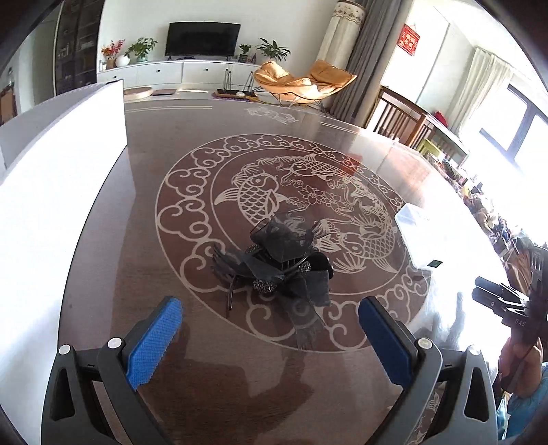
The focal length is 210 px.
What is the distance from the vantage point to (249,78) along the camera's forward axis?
2084 mm

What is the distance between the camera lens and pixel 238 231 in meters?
0.187

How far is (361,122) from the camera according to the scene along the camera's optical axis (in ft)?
7.070

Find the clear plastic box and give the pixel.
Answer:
(415, 236)

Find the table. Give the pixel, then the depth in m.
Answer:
[144,259], 0.147 m

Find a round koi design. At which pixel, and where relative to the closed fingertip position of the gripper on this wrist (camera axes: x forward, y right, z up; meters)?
[263, 195], offset (0.096, -0.005, 0.081)

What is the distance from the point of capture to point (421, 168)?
1.662 ft

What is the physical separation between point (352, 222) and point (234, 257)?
0.147m

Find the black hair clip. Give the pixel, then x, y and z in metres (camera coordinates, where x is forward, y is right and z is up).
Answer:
(277, 263), at (0.145, 0.006, -0.018)

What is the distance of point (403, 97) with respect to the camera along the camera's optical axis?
150.8 centimetres

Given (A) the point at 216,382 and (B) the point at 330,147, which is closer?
(A) the point at 216,382

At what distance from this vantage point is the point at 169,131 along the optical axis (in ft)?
0.907

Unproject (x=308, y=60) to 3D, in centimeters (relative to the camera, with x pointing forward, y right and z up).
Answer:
(207.0, 53.6, 239.5)

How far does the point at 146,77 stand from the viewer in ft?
5.620

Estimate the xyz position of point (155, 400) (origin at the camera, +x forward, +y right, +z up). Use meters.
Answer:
(0.088, -0.071, -0.103)

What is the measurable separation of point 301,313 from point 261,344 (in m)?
0.040

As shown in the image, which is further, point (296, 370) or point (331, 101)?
point (331, 101)

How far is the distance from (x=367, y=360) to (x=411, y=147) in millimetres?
2349

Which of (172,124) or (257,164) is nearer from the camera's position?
(257,164)

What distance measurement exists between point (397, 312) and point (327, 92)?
2116 mm

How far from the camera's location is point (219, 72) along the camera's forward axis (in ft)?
6.370
